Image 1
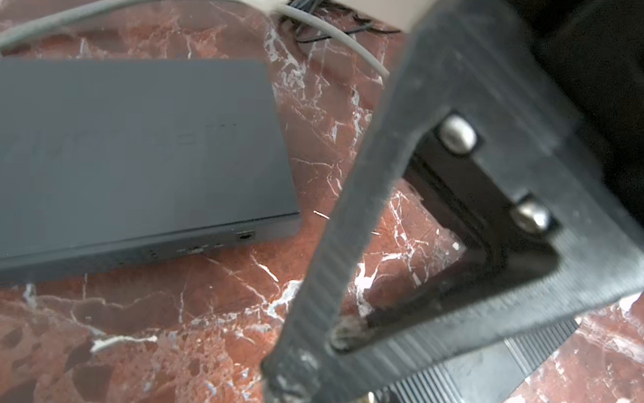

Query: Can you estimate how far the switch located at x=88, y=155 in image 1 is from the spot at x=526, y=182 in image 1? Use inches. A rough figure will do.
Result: About 7 in
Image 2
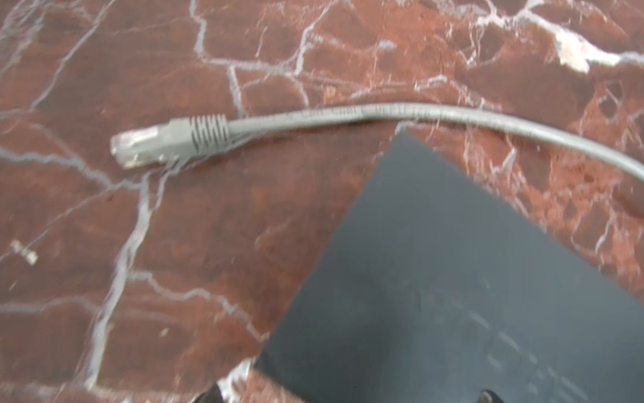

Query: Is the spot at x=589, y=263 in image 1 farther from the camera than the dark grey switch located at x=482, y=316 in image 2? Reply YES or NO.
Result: NO
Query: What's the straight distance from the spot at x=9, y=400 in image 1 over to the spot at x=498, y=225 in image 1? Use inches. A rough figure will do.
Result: About 8 in
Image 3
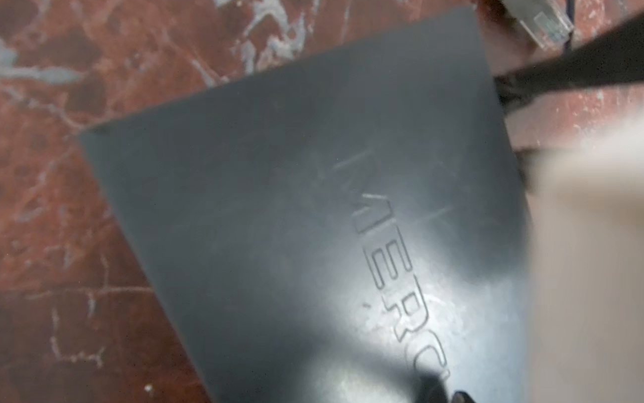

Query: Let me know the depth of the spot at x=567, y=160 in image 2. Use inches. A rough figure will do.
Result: About 7 in
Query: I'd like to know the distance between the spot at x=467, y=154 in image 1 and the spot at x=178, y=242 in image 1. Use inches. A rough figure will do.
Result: About 6 in
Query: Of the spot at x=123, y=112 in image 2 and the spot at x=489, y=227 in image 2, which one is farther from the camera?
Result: The spot at x=123, y=112 in image 2
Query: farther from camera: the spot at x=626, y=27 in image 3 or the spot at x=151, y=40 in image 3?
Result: The spot at x=151, y=40 in image 3
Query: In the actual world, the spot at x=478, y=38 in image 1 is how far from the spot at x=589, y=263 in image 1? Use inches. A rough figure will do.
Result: About 2 in
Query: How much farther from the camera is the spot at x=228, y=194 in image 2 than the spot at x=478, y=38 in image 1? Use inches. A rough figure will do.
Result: 4 in
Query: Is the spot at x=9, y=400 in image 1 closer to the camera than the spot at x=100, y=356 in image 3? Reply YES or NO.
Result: NO
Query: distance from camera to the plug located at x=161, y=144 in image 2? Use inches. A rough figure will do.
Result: About 6 in
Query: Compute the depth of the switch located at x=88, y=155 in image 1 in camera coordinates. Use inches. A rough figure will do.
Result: About 7 in
